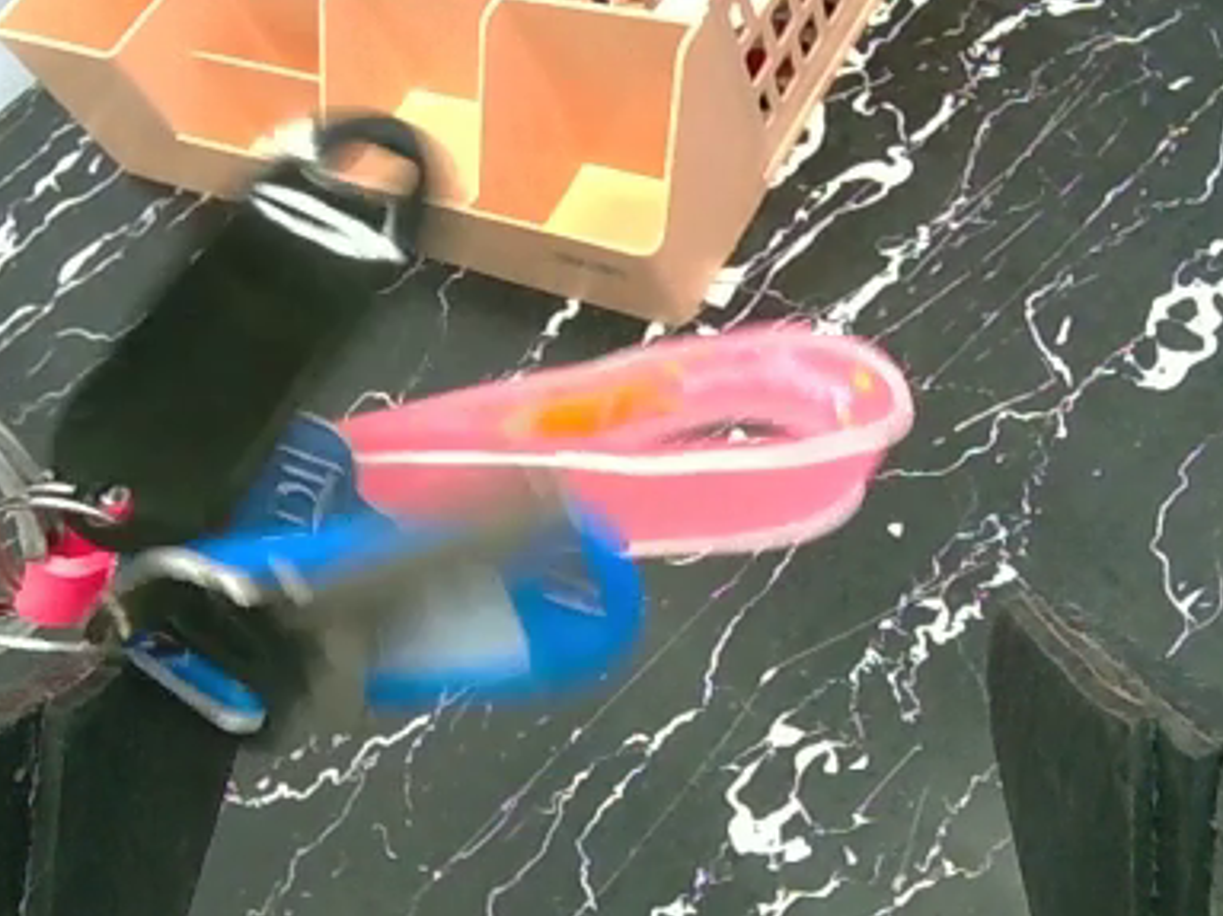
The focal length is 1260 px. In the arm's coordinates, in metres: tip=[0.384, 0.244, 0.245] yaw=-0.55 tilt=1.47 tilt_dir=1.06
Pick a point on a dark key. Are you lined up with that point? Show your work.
Dark key: at (177, 422)
Spot straight below the gripper: (617, 615)
Gap right in the image ≈ -0.030 m
Gap up in the image ≈ 0.004 m
Image right, in the arm's axes = (cos(yaw), sin(yaw)) = (cos(-0.55), sin(-0.55)) = (0.853, -0.523)
Image up, in the arm's axes = (-sin(yaw), cos(yaw)) = (0.523, 0.853)
Move = gap right × image right + gap up × image up = -0.030 × (0.853, -0.523) + 0.004 × (0.523, 0.853) = (-0.023, 0.019) m
New position = tip + move = (0.384, 0.244) + (-0.023, 0.019) = (0.361, 0.263) m
Length of the move = √((-0.023)² + 0.019²) = 0.030 m
Lined up (within 0.02 m)? 0.030 ≥ 0.02, so no
